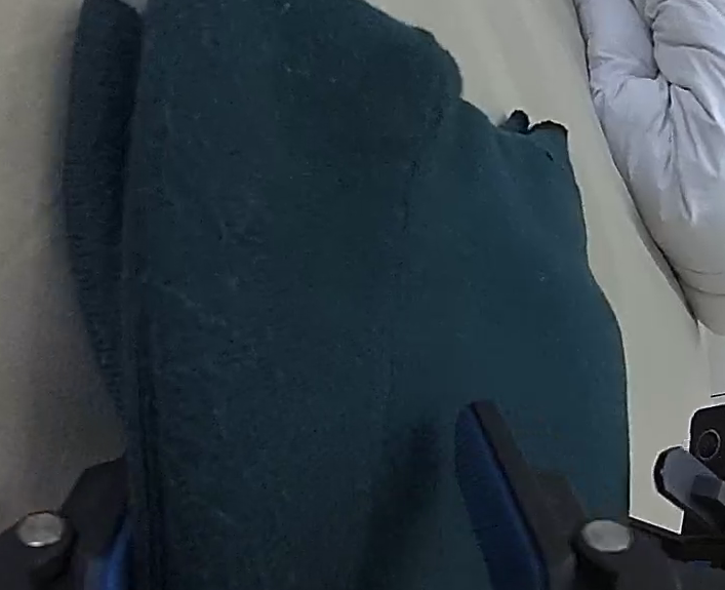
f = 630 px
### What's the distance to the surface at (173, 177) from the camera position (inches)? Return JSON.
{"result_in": 4.0}

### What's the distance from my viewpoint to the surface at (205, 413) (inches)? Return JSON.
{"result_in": 3.9}

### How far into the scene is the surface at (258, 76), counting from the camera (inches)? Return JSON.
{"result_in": 4.7}

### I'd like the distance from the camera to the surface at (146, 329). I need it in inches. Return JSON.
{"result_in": 3.8}

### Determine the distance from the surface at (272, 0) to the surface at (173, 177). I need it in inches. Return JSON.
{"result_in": 2.0}

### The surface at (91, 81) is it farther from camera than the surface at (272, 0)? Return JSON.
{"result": false}

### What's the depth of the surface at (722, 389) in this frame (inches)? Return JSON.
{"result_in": 70.5}

